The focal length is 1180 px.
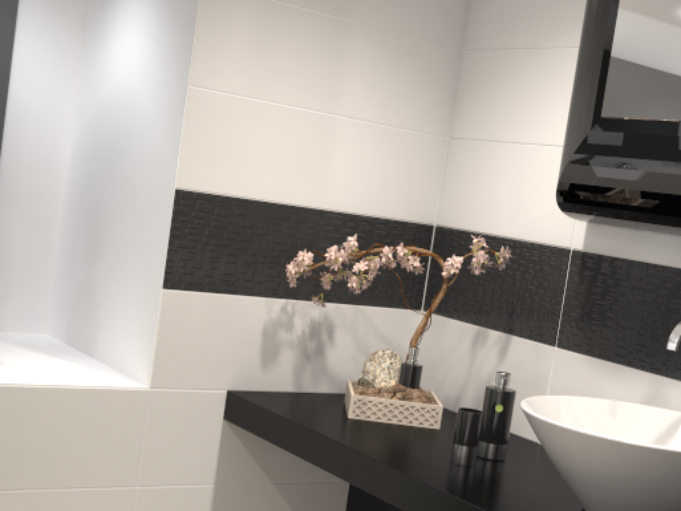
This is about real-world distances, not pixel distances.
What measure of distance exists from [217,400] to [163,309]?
320 mm

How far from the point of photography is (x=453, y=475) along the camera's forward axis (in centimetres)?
273

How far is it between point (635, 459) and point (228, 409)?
145 cm

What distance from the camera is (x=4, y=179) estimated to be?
391 cm

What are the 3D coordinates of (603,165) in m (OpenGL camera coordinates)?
(0.64, 0.22, -2.83)

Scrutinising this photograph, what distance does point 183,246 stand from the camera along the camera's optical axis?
10.9ft

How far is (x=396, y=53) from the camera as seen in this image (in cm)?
362

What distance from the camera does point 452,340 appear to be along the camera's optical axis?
365cm

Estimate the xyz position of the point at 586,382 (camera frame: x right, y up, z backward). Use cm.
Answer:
(67, -35, -314)

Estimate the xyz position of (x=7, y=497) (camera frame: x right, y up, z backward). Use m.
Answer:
(-0.86, -0.63, -3.15)

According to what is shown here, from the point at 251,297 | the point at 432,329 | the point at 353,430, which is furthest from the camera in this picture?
the point at 432,329

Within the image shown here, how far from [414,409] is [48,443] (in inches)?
38.7

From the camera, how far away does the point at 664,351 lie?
2.91 metres

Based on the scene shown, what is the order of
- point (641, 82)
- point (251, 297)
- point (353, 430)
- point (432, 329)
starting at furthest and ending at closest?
point (432, 329), point (251, 297), point (353, 430), point (641, 82)

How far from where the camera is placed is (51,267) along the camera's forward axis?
4022mm

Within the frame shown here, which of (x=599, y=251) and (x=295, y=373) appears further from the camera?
(x=295, y=373)

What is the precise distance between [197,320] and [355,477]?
2.51 ft

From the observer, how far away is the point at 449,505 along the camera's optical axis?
8.35 feet

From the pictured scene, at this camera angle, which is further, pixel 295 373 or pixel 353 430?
pixel 295 373

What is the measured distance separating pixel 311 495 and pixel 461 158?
1.15 metres

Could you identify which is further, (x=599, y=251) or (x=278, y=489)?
(x=278, y=489)

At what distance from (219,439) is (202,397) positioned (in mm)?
144

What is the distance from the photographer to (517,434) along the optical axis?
335cm
